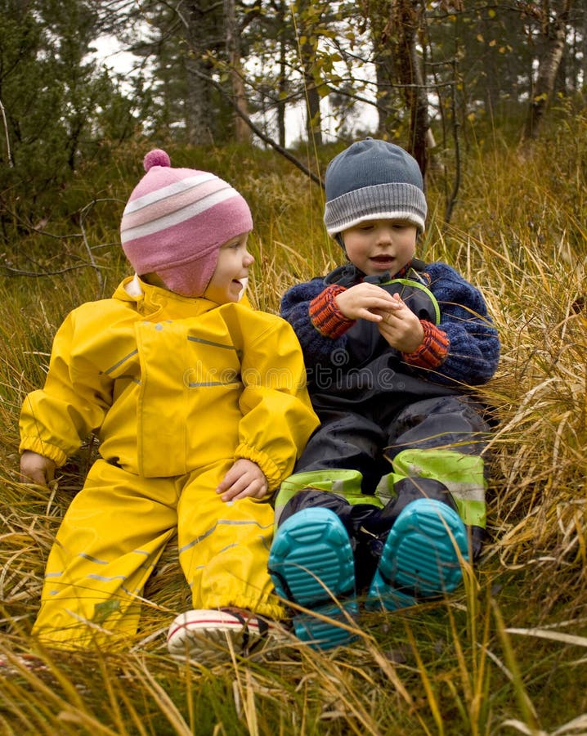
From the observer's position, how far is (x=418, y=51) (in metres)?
3.84

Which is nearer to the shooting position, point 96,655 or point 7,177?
point 96,655

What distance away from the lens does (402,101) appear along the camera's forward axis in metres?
3.98

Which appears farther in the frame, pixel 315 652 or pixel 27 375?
pixel 27 375

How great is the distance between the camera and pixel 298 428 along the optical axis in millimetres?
2045

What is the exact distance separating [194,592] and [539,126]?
5.40 m

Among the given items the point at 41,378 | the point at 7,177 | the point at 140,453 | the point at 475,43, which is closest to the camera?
the point at 140,453

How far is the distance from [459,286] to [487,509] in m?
0.78

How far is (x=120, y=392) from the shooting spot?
2.12 m

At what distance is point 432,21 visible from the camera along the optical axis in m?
3.82

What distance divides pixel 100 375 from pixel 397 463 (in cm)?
98

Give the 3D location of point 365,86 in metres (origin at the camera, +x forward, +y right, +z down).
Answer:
(3.80, 0.41, -1.61)

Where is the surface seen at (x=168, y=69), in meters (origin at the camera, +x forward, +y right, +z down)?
(16.56, -3.11, -7.46)

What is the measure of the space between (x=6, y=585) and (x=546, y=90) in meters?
5.97

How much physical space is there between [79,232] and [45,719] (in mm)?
4476

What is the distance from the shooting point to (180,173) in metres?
2.08

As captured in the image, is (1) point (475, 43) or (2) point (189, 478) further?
(1) point (475, 43)

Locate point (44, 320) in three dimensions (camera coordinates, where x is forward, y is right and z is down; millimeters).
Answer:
(3234, -1213, -233)

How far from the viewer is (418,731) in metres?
1.17

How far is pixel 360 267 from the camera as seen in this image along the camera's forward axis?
7.57 feet

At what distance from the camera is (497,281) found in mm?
3201

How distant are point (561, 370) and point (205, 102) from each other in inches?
337

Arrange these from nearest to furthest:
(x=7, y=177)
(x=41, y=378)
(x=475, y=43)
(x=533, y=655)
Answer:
(x=533, y=655), (x=41, y=378), (x=7, y=177), (x=475, y=43)
